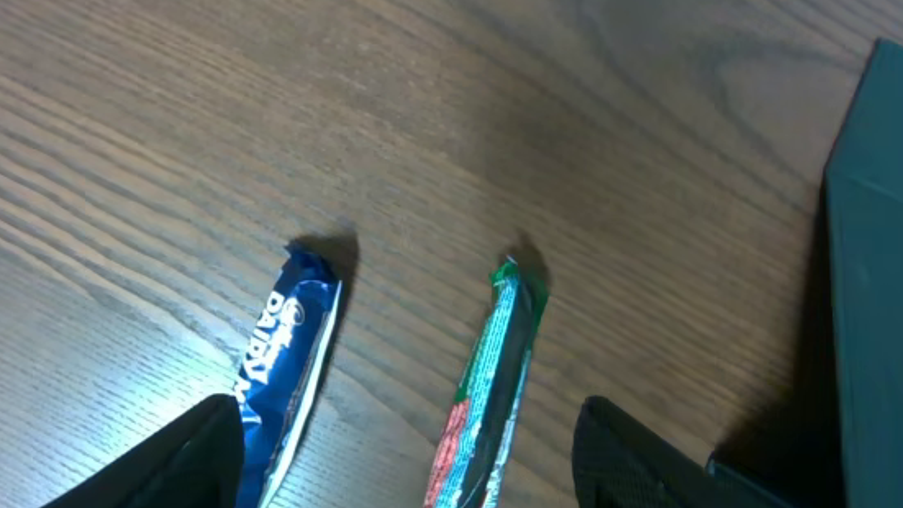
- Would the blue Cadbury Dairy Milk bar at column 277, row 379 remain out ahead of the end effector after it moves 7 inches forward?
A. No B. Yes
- A
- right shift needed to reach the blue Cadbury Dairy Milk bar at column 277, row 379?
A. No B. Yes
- A
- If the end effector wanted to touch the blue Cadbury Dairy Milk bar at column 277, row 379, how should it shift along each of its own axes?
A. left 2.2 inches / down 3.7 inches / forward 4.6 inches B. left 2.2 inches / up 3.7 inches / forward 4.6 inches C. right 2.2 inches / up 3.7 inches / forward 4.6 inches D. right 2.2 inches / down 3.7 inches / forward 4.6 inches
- A
